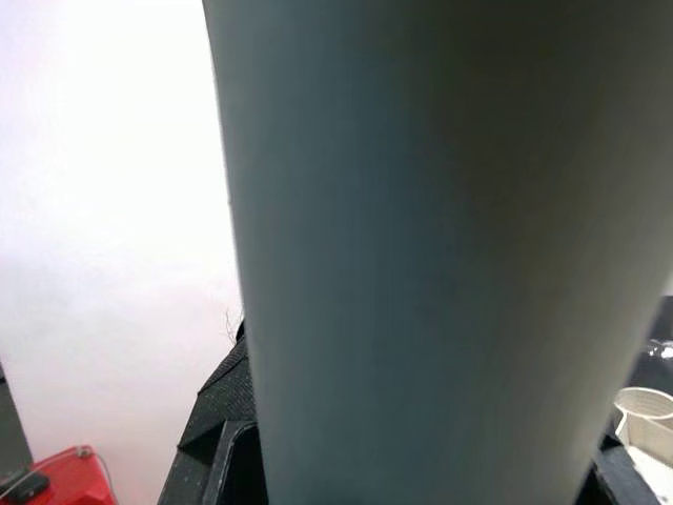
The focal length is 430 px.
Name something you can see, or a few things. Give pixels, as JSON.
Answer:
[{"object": "white ring-shaped socket", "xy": [648, 405]}, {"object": "bright white wall", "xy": [106, 211]}, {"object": "red stool", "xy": [63, 473]}]

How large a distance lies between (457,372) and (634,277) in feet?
0.077

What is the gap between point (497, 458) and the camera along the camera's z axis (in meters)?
0.057

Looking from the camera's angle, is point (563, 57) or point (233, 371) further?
point (233, 371)

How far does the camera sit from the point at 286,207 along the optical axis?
4.8 centimetres

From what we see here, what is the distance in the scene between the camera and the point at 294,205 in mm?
47

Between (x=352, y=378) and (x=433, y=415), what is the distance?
11mm

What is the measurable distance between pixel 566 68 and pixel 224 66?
0.035 metres

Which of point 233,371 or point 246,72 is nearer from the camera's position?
point 246,72

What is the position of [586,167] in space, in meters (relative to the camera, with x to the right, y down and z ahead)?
(0.026, -0.008, 0.043)

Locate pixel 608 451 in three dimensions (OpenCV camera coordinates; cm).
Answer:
(4.3, 3.2, 6.7)

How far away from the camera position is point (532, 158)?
4.2 cm

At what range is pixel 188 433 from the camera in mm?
65

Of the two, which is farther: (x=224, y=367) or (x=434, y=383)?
(x=224, y=367)

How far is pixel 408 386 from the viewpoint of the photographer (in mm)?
52

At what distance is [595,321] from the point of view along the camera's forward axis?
0.051m

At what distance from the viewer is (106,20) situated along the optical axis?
838mm
